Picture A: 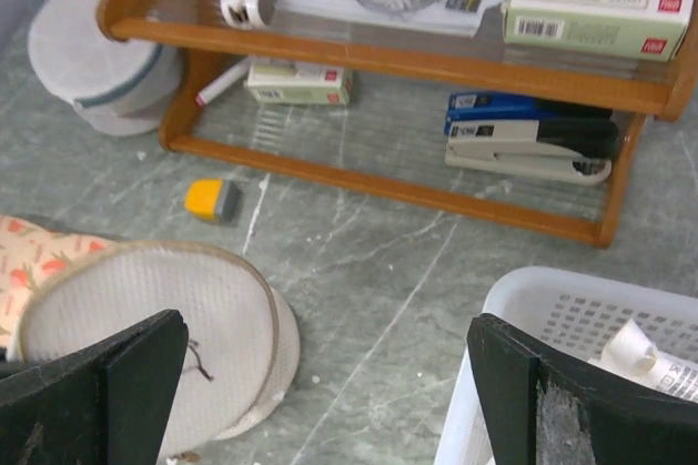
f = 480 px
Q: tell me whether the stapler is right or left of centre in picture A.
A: right
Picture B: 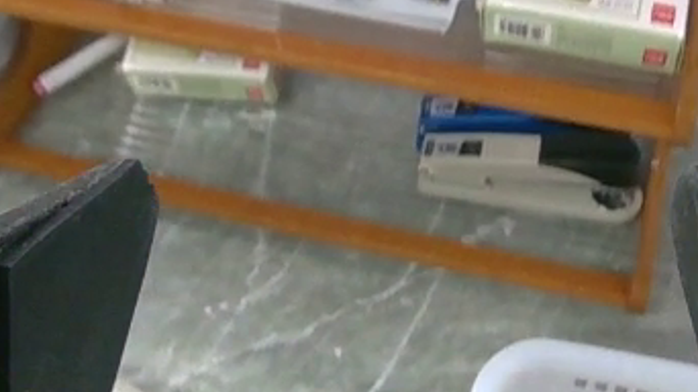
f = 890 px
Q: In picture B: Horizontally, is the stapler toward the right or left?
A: right
